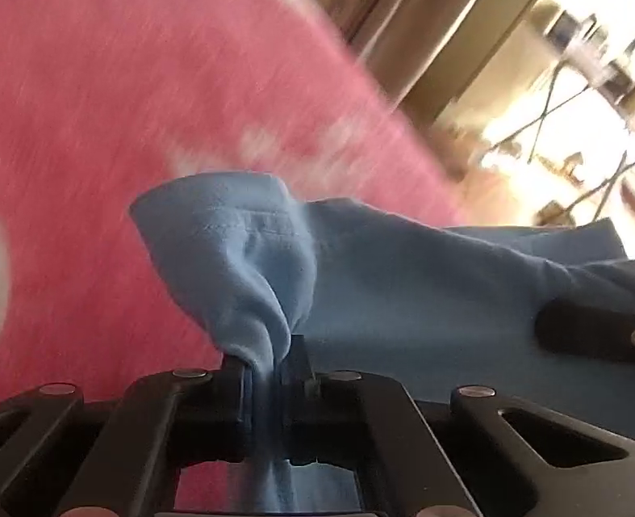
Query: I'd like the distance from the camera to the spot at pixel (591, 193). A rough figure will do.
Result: About 193 cm from the camera.
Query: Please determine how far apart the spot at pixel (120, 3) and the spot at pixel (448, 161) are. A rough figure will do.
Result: approx 155 cm
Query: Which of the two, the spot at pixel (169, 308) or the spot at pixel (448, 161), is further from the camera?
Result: The spot at pixel (448, 161) is further.
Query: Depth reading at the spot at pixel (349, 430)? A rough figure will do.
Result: Estimated at 10 cm.
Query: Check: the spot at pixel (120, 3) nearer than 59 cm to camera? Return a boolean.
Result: True
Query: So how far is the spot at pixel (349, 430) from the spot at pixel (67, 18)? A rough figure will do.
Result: About 33 cm apart.
